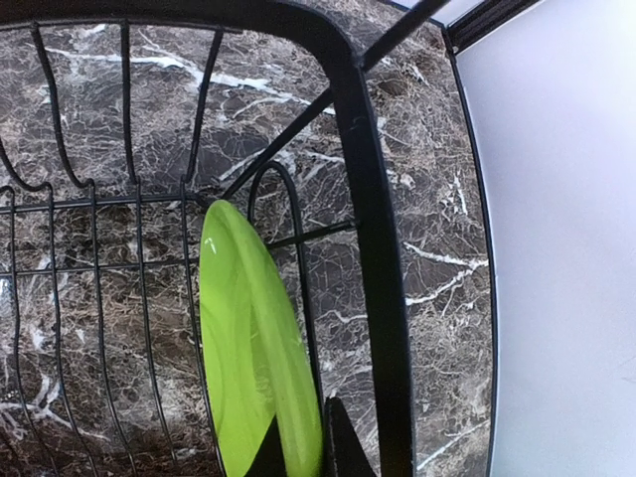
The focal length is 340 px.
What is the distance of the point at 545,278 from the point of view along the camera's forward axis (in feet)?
1.041

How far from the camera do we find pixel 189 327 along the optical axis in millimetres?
199

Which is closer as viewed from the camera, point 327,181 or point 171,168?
point 171,168

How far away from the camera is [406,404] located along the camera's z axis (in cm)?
7.5

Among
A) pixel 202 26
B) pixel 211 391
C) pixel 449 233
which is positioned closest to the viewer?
pixel 202 26

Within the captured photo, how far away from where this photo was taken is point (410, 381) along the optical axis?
0.246 feet

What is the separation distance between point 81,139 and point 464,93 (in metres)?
0.450

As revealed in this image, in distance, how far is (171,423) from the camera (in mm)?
183

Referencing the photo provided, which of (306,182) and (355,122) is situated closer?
(355,122)

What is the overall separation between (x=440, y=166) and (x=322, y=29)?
257mm

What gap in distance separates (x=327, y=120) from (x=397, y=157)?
72 millimetres

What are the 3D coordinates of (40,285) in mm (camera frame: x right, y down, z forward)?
(-164, 28, 162)

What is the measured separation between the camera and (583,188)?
27.3cm

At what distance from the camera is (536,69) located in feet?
1.016

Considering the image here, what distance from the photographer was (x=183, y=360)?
0.194m

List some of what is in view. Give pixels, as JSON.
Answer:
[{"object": "plate", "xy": [248, 347]}]

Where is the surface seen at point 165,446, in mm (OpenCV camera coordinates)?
(-93, 134, 179)

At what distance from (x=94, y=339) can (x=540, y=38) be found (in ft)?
1.718
